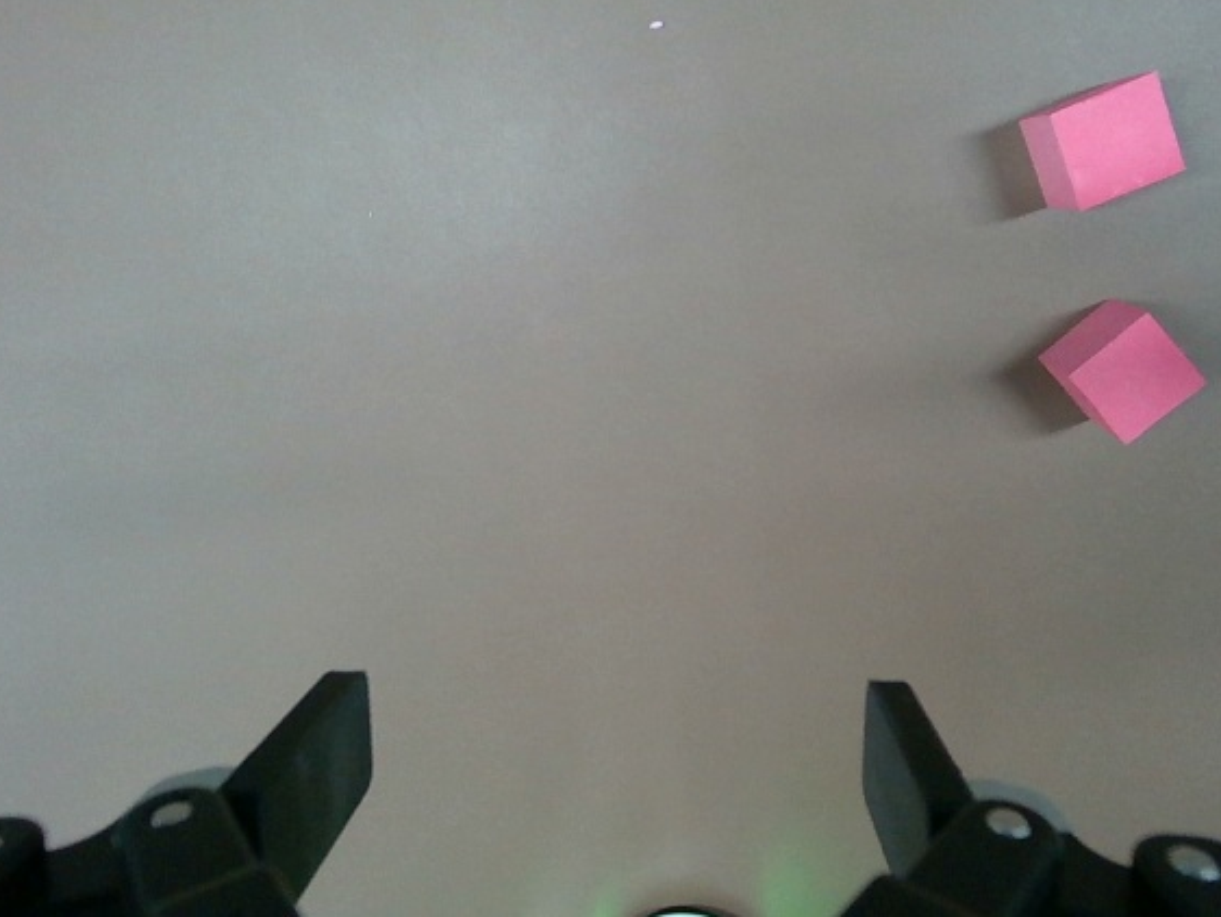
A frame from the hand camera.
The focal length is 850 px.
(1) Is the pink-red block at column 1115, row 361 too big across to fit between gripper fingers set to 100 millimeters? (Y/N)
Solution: N
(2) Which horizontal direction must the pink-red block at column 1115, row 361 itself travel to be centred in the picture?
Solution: Left
